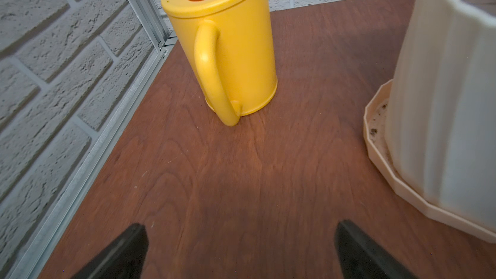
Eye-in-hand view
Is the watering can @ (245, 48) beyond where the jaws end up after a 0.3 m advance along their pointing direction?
no
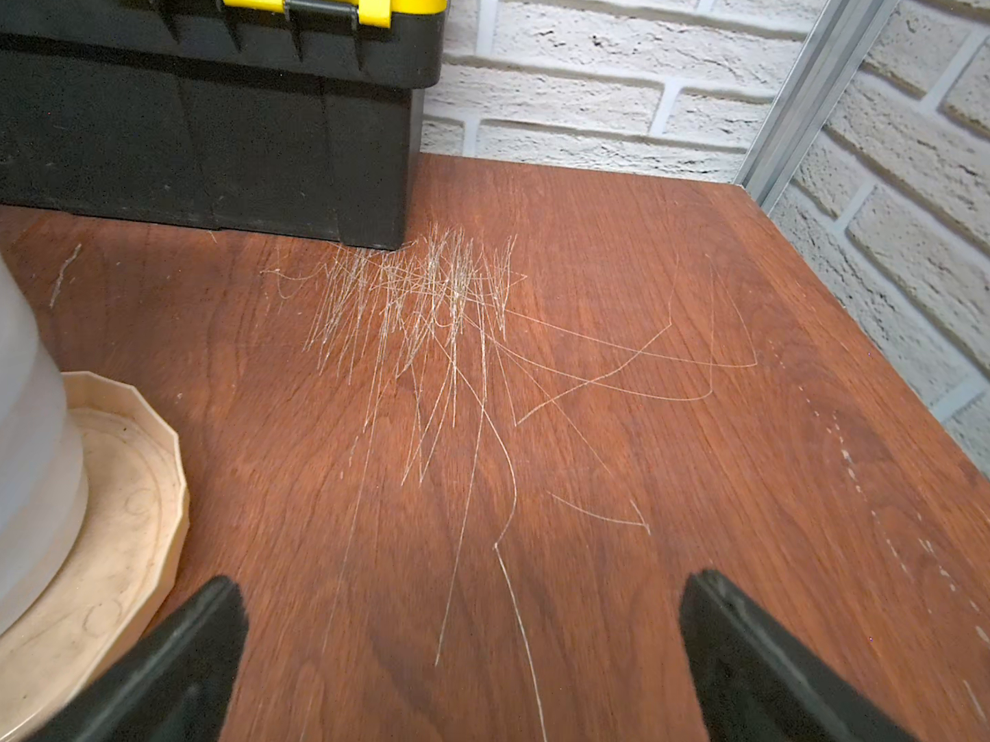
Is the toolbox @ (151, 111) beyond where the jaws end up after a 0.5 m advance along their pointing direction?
no
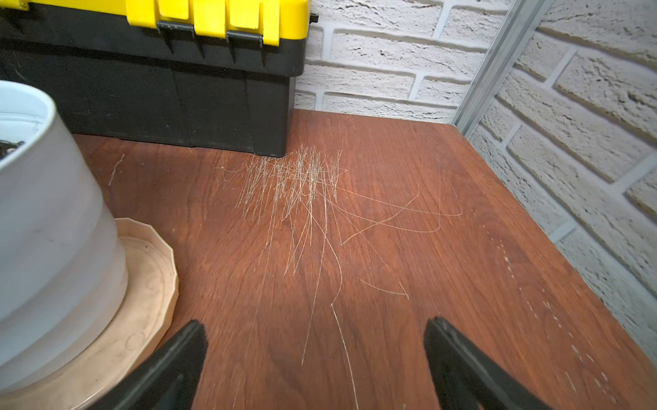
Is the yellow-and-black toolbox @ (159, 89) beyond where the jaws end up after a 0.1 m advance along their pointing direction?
yes
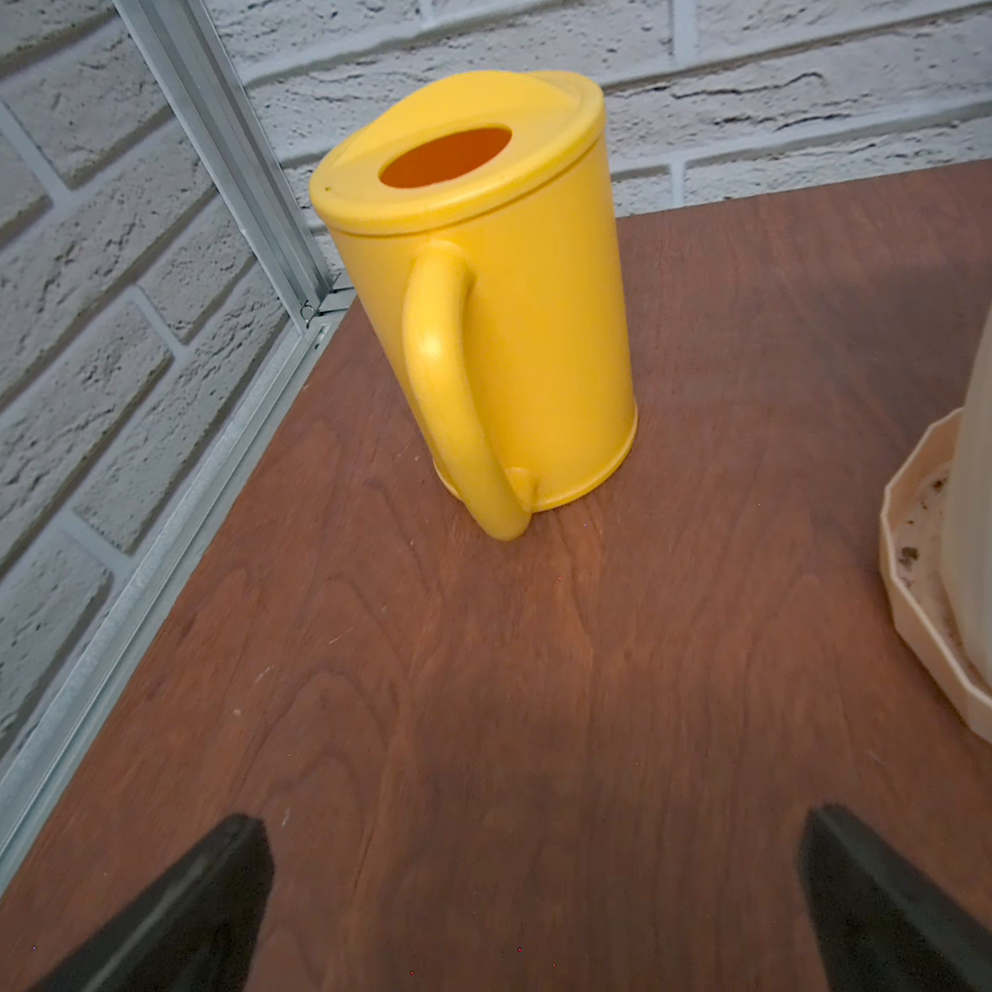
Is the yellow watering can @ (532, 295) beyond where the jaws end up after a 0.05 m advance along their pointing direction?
yes
